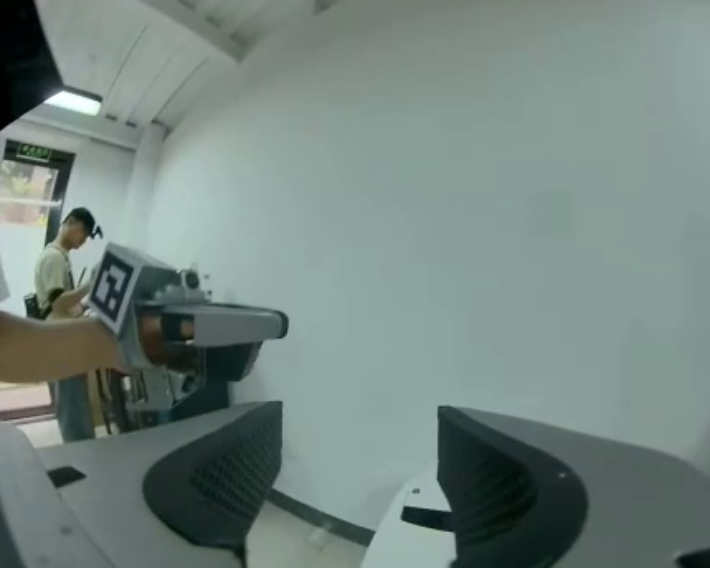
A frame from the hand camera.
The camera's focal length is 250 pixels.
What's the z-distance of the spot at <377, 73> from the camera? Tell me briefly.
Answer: The spot at <377, 73> is at a depth of 860 mm.
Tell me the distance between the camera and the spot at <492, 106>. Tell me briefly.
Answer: The depth of the spot at <492, 106> is 646 mm.
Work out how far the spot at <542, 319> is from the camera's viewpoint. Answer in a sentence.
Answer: Judging by eye, the spot at <542, 319> is 578 mm from the camera.
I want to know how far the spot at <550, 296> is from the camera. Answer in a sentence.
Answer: Relative to the camera, the spot at <550, 296> sits at a depth of 570 mm.
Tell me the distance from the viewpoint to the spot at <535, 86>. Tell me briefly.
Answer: The scene depth at the spot at <535, 86> is 571 mm.
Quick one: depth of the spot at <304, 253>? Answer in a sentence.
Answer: In camera coordinates, the spot at <304, 253> has a depth of 989 mm.
